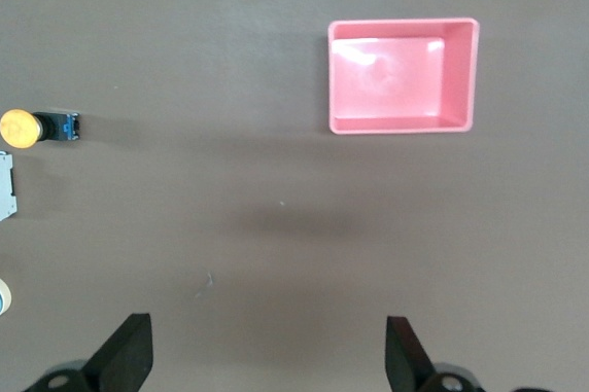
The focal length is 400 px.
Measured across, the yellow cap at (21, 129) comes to 4.0 cm.
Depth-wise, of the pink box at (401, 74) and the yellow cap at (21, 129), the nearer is the yellow cap.
